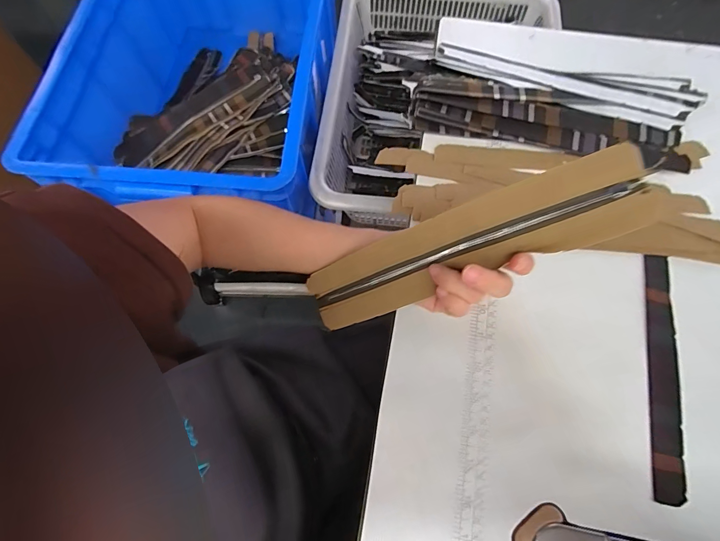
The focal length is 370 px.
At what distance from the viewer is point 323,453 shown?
0.461 metres

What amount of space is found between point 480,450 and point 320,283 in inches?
7.45

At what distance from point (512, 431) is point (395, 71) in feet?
1.925

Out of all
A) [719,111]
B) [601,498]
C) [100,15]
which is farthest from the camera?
[100,15]

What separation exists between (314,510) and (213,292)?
0.656 metres

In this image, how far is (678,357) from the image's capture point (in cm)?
31.0

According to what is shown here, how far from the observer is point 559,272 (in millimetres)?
334

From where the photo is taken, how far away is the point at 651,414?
0.298 m

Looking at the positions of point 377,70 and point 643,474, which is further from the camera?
point 377,70

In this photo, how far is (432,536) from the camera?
0.275 metres

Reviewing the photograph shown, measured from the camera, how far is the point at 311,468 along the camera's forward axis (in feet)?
1.491

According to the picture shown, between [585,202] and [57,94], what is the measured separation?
0.654 meters

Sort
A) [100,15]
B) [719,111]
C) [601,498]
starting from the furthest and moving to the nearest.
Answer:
[100,15] → [719,111] → [601,498]

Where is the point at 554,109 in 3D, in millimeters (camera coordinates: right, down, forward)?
(200, -166, 378)

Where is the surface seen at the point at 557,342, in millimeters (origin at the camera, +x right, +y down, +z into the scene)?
(172, 63, 320)

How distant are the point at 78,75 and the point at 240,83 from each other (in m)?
0.228

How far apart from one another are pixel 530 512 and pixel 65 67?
0.749 meters

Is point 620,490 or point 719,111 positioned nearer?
point 620,490

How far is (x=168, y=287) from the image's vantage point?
229 millimetres

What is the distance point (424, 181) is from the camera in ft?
1.224

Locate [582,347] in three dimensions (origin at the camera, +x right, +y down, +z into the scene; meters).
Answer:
(0.191, 0.067, 0.317)

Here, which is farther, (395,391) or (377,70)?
(377,70)

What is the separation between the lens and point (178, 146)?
53.1 cm
